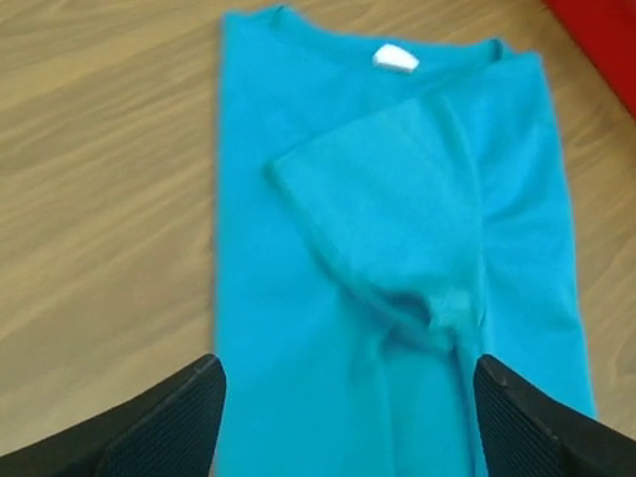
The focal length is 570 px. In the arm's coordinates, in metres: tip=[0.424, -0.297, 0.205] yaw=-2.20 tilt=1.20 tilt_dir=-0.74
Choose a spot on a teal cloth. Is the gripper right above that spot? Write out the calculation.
Teal cloth: pixel (397, 231)
Going straight down, the gripper lands at: (272, 426)
Gap right in the picture ≈ 0.070 m
Gap up in the picture ≈ 0.120 m
Picture right, in the arm's axes = (cos(yaw), sin(yaw)) = (cos(-2.20), sin(-2.20)) = (-0.589, -0.808)
Picture up, in the arm's axes = (-sin(yaw), cos(yaw)) = (0.808, -0.589)
Move = gap right × picture right + gap up × picture up = 0.070 × (-0.589, -0.808) + 0.120 × (0.808, -0.589) = (0.056, -0.127) m
New position = tip + move = (0.424, -0.297) + (0.056, -0.127) = (0.480, -0.424) m
Distance to move = √(0.056² + (-0.127)²) = 0.139 m
Lined up (within 0.02 m)? 0.139 ≥ 0.02, so no
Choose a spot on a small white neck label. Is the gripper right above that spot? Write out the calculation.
Small white neck label: pixel (393, 57)
Going straight down, the gripper lands at: (272, 426)
Gap right in the picture ≈ 0.067 m
Gap up in the picture ≈ 0.244 m
Picture right, in the arm's axes = (cos(yaw), sin(yaw)) = (cos(-2.20), sin(-2.20)) = (-0.589, -0.808)
Picture up, in the arm's axes = (-sin(yaw), cos(yaw)) = (0.808, -0.589)
Move = gap right × picture right + gap up × picture up = 0.067 × (-0.589, -0.808) + 0.244 × (0.808, -0.589) = (0.158, -0.198) m
New position = tip + move = (0.424, -0.297) + (0.158, -0.198) = (0.582, -0.495) m
Distance to move = √(0.158² + (-0.198)²) = 0.253 m
Lined up (within 0.02 m)? 0.253 ≥ 0.02, so no
